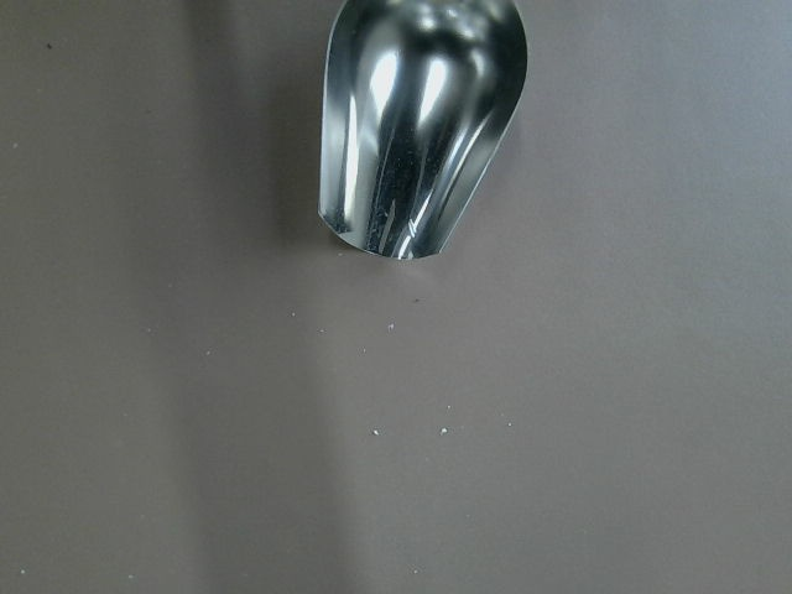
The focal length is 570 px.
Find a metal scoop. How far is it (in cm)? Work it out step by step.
Location: (420, 124)
Edge pixels: (320, 125), (505, 131)
Size in the image = √((505 - 320)² + (131 - 125)²) = 185 px
True size ≈ 9.2 cm
Distance = focal length × true size / size in the image = 570 × 9.2 / 185 = 28.3 cm
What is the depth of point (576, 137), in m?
0.317
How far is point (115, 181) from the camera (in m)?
0.322
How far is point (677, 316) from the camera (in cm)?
32.6
